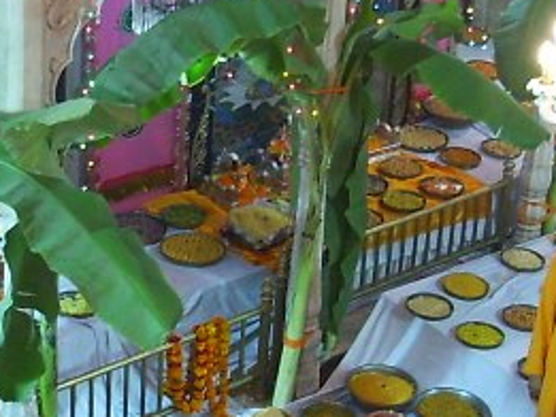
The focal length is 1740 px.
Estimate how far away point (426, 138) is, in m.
11.152
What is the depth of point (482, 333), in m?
8.988
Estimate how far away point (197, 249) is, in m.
9.633
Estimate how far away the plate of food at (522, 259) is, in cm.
978.1
